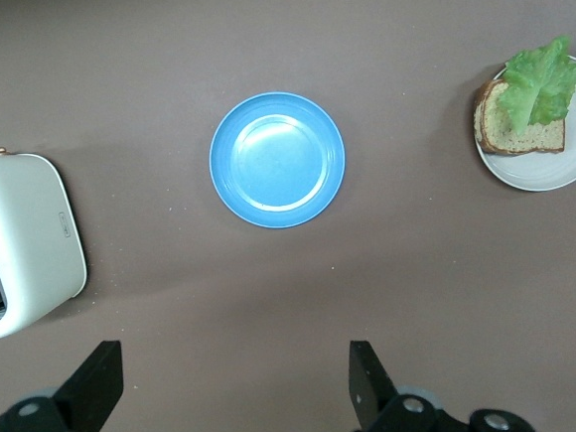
Operator: How far do I shift left or right to line up with the toaster? No need to be exact.
Robot: left by 29 centimeters
Operator: What do the fingertips have to move, sideways, up/down and forward/back, to reach the blue plate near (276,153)? No need to be exact.
Robot: right by 3 centimeters; up by 10 centimeters; forward by 43 centimeters
Operator: In the approach direction, what's the distance between the fingertips and the toaster? No need to be exact.
Robot: approx. 29 centimeters
